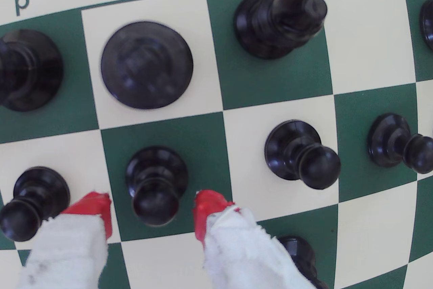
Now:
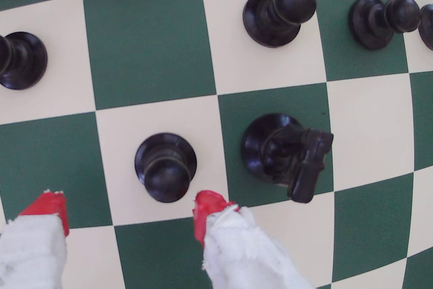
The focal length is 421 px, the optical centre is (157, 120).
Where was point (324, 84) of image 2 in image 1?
[336, 205]
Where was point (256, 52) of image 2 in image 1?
[274, 182]
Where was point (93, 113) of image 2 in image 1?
[118, 243]
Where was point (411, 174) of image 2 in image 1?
[405, 266]
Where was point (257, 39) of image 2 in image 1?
[277, 175]
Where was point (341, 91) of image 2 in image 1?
[351, 209]
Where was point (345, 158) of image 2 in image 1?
[347, 263]
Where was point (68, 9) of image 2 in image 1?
[86, 144]
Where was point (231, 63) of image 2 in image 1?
[250, 196]
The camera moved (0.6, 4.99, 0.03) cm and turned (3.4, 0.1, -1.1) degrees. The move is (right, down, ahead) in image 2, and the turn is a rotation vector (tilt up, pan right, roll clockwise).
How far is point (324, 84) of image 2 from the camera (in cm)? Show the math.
Same point in image 1: (336, 205)
Lens distortion: too large to triangulate
Depth by eye ≈ 12.7 cm
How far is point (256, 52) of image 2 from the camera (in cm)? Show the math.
Same point in image 1: (274, 182)
Lens distortion: too large to triangulate
Depth by eye ≈ 12.7 cm
